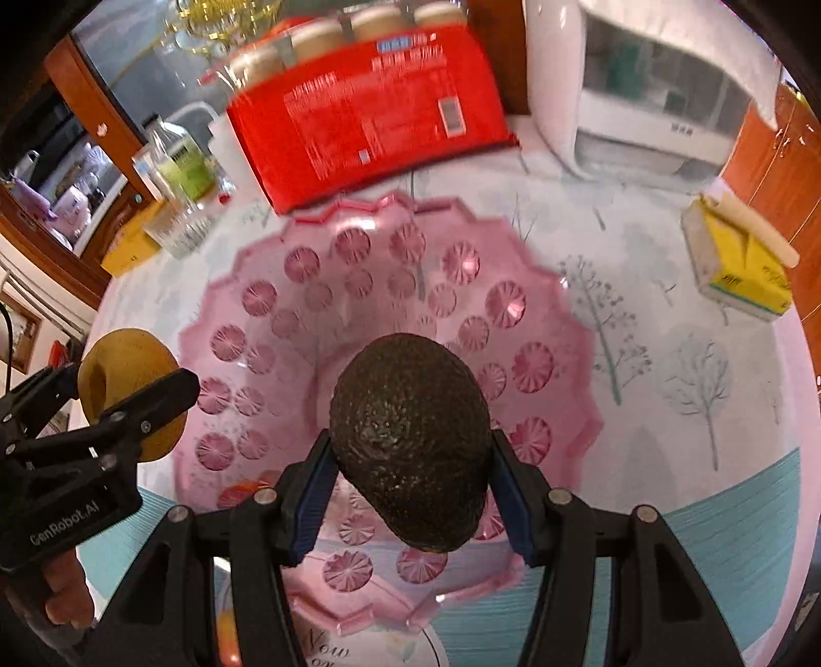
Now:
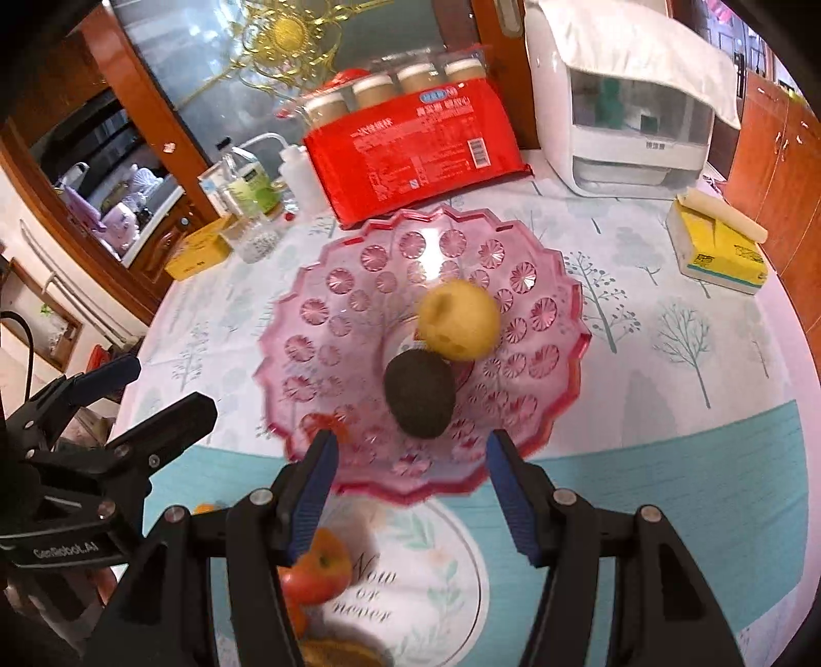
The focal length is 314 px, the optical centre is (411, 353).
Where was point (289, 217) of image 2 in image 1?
[223, 199]
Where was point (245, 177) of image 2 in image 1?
[174, 157]
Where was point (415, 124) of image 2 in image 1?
[369, 81]
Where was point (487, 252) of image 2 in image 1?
[455, 259]
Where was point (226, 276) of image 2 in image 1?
[156, 275]
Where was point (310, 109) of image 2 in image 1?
[234, 69]
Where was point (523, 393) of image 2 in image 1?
hidden
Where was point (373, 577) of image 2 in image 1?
[326, 650]
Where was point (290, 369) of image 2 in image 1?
[201, 426]
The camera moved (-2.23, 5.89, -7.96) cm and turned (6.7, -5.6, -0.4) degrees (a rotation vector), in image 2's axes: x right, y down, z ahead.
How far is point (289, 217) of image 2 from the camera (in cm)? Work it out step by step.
In image 1: (223, 199)
Lens distortion: too large to triangulate
Depth: about 50.7 cm
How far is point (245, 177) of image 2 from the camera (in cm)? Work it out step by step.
In image 1: (174, 157)
Lens distortion: too large to triangulate
Depth: about 44.2 cm
